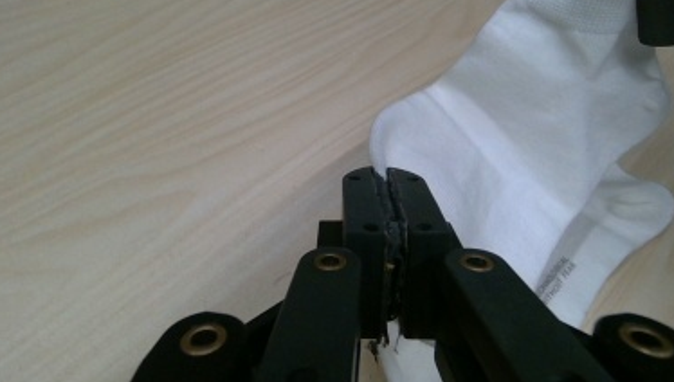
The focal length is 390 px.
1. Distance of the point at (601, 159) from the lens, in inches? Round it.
I'd estimate 6 inches.
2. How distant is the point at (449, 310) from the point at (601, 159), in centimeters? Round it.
approx 13 centimeters
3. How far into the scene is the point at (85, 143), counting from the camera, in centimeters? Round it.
The point at (85, 143) sits about 19 centimeters away.
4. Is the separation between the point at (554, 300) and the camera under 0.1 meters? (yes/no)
No.
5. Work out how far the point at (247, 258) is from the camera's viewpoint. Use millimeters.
The depth is 170 millimeters.
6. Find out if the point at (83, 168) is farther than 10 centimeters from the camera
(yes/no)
Yes.
